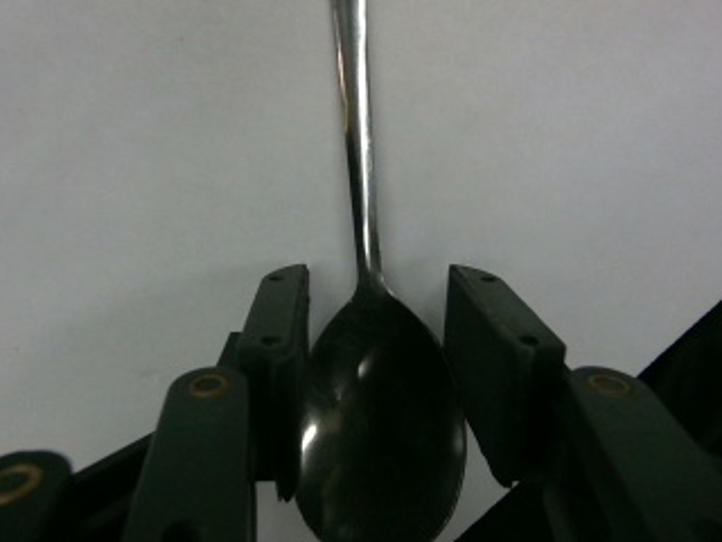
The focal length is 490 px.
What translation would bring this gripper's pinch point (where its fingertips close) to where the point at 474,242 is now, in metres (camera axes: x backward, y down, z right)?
(0.000, -0.014, 0.022)

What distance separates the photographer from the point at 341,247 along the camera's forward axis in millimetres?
111

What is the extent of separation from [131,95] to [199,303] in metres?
0.05

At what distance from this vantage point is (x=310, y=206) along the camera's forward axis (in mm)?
110

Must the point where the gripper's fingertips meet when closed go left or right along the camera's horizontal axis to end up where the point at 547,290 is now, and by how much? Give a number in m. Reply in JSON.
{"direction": "right", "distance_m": 0.039}

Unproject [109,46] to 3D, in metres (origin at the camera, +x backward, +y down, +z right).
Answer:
(-0.104, -0.049, -0.055)

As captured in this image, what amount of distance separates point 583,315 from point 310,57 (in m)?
0.09

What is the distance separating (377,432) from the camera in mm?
88

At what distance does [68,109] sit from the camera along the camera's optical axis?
0.338 feet

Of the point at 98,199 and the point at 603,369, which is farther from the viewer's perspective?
the point at 98,199

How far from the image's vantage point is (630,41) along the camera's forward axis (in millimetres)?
118

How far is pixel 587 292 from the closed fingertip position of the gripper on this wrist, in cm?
4.9

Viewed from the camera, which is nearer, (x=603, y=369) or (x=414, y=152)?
(x=603, y=369)

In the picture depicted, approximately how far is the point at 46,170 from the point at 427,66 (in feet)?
0.29

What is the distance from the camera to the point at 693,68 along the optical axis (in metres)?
0.12

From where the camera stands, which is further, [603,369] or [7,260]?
[7,260]

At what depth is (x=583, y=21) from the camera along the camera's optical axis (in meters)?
0.12

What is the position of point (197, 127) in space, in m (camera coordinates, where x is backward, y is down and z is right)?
(-0.106, -0.032, -0.036)

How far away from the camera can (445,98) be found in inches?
4.44

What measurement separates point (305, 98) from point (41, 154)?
0.193ft

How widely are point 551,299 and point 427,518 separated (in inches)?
2.26

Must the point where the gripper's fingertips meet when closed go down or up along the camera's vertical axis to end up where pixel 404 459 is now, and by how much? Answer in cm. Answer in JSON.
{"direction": "down", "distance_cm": 2.6}

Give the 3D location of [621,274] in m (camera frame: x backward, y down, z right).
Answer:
(-0.118, 0.001, 0.061)

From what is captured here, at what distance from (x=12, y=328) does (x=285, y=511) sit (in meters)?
0.07

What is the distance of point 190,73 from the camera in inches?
4.18
